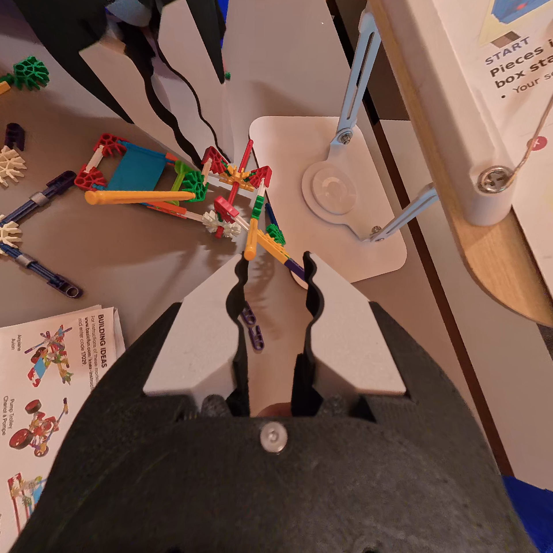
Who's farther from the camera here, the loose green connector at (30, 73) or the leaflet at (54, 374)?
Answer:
The loose green connector
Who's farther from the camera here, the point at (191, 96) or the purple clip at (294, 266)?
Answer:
The point at (191, 96)
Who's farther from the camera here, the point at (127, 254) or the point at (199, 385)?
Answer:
The point at (127, 254)
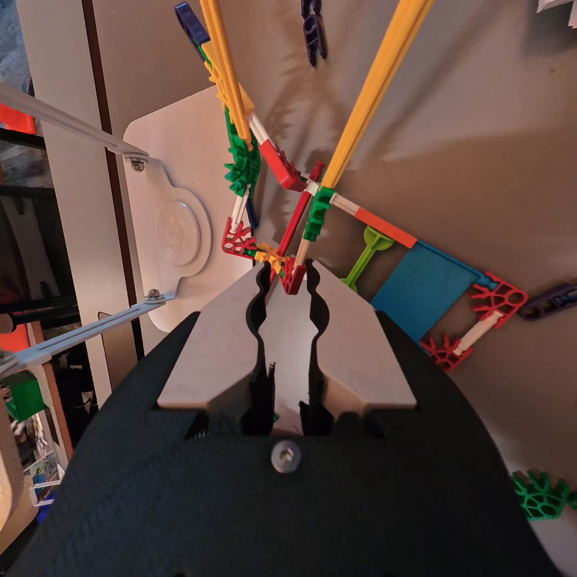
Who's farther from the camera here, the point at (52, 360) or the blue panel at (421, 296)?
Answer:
The point at (52, 360)
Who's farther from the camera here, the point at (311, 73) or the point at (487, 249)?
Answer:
The point at (311, 73)
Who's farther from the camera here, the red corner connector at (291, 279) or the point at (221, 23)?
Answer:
The red corner connector at (291, 279)
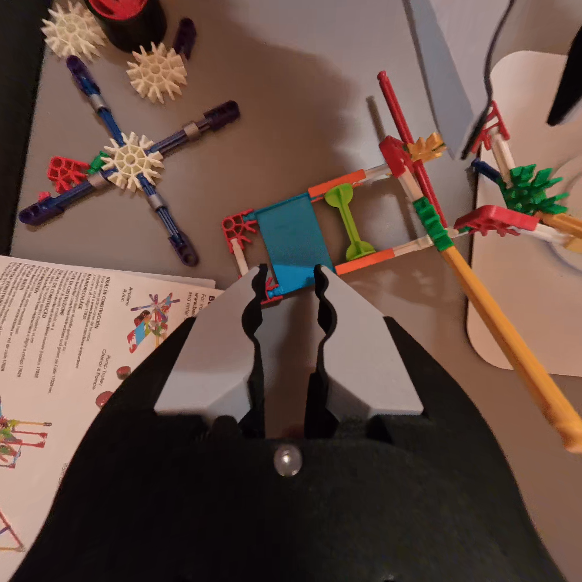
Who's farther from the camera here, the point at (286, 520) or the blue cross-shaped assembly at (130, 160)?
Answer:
The blue cross-shaped assembly at (130, 160)
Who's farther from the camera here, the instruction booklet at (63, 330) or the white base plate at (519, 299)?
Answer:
The white base plate
